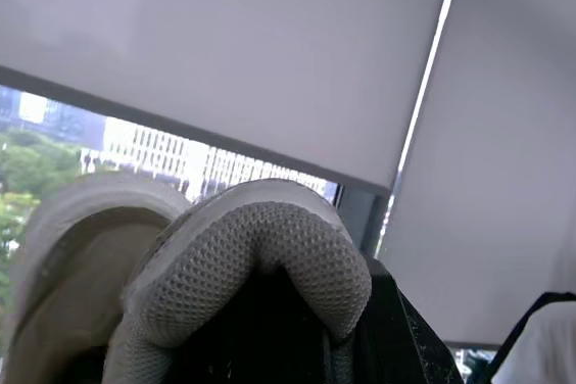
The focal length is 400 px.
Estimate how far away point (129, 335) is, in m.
0.065
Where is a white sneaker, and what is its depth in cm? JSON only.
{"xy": [268, 227], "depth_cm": 6.0}
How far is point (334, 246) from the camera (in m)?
0.060
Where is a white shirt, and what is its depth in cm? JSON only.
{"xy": [554, 360], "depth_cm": 95.7}
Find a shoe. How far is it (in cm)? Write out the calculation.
Location: (247, 297)
Edge pixels: (122, 321), (350, 345)
Apparent size = √((350 − 122)² + (345 − 321)²) = 229 px
Real size ≈ 3.8 cm
Distance from the camera = focal length × real size ÷ apparent size = 400 × 3.8 ÷ 229 = 6.6 cm
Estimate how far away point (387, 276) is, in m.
0.073
